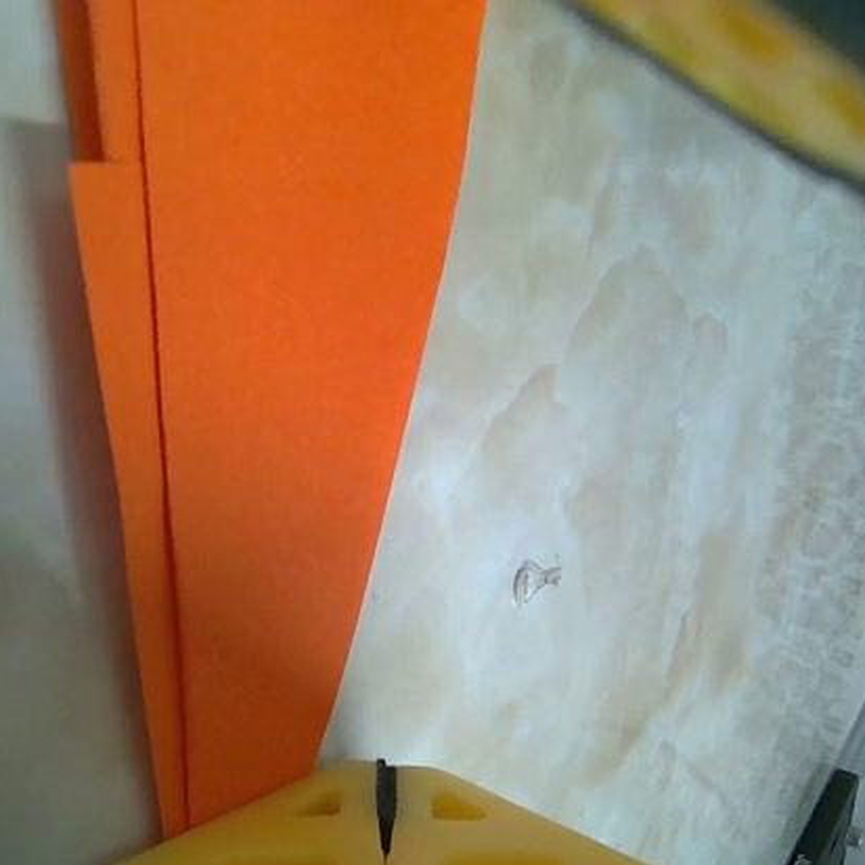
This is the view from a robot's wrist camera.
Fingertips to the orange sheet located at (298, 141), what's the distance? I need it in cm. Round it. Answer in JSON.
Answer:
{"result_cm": 7}
